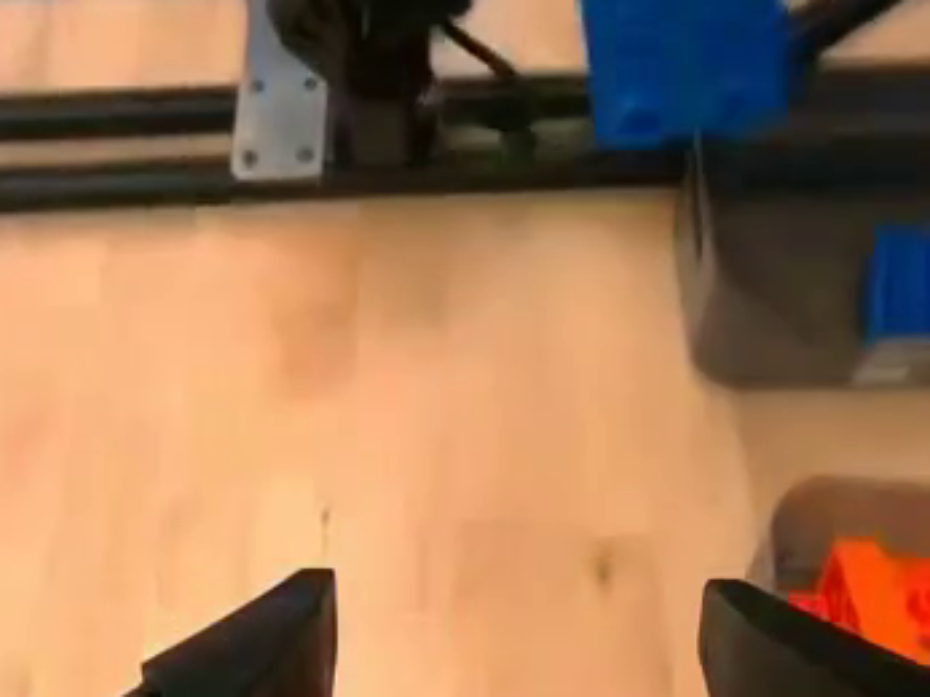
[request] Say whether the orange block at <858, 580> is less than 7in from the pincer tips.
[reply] no
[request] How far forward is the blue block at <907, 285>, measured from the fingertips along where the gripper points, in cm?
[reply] 33.5cm
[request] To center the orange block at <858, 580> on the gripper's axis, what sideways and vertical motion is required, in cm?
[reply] 15.0cm to the right and 10.2cm down
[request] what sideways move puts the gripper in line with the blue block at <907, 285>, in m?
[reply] 0.213m to the right
